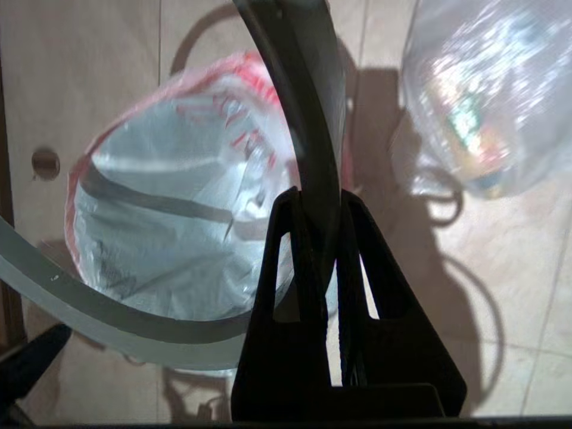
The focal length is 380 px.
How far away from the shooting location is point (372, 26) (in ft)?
1.68

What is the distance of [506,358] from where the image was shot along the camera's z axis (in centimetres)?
55.9

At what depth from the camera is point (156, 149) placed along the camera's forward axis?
33.8cm

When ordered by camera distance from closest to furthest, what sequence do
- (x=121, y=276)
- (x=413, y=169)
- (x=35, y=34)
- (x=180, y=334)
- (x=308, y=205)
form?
(x=308, y=205)
(x=180, y=334)
(x=121, y=276)
(x=413, y=169)
(x=35, y=34)

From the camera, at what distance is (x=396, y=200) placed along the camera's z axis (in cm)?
55.0

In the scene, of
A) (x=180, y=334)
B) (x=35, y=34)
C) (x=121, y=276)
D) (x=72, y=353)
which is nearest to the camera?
(x=180, y=334)

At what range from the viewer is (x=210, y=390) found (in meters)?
0.70

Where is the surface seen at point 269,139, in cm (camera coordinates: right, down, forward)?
(-1.4, -5.9, 30.2)

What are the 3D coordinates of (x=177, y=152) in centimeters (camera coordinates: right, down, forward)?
(-9.6, -5.4, 34.0)

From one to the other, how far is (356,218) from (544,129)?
420 millimetres

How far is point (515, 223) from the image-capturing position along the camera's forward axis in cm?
52.0

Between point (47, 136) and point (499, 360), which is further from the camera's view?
point (47, 136)

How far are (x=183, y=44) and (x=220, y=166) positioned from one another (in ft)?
1.12

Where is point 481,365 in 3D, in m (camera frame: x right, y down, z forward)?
(0.292, 0.226, 0.569)

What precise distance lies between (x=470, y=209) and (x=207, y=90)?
40.0cm

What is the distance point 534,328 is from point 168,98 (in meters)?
0.57

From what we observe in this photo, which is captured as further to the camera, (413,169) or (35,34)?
(35,34)

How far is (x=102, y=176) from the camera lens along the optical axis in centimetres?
35.2

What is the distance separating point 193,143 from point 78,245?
6.31 inches

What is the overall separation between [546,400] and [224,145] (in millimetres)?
592

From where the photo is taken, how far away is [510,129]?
434mm

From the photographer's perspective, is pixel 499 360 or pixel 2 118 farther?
pixel 2 118

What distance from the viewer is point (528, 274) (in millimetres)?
530
